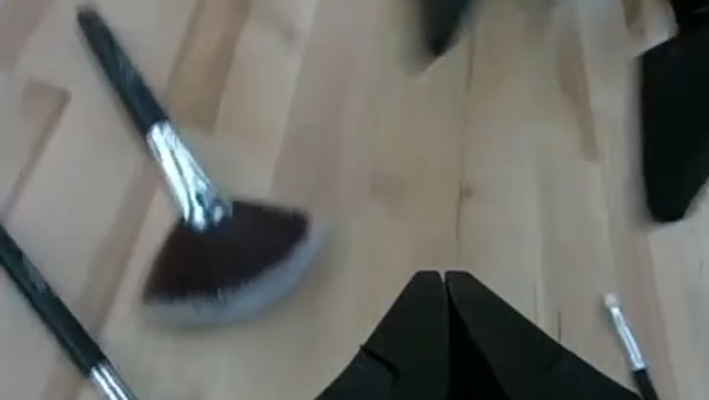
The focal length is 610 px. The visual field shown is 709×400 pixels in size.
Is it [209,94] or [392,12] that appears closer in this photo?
[209,94]

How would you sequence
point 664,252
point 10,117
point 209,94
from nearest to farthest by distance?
point 10,117, point 209,94, point 664,252

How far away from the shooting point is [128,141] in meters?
0.249

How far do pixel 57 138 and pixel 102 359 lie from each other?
0.091 meters

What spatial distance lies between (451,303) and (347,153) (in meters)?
0.198

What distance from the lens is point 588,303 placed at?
285mm

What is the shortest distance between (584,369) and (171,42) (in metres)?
0.257

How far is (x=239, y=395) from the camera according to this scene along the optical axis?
0.213 m

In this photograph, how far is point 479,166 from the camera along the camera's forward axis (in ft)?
1.008

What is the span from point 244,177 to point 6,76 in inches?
3.96

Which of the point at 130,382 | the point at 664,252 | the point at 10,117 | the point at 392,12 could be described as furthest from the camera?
the point at 392,12

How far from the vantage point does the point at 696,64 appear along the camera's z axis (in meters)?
0.156

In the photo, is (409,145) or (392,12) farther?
(392,12)

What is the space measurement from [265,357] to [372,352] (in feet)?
0.519

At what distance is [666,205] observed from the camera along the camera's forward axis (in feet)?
0.445

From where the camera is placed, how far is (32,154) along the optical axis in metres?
0.233

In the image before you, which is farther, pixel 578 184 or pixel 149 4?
pixel 578 184

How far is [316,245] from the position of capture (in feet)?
0.832

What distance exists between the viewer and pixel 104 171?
239mm

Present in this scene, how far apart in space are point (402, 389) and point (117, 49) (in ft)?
0.783

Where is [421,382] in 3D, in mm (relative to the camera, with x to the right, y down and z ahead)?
(7, 20, 66)

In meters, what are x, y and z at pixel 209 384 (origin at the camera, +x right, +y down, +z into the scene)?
(-0.049, 0.063, 0.212)

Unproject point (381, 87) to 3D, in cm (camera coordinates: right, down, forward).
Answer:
(1.4, -5.8, 31.3)
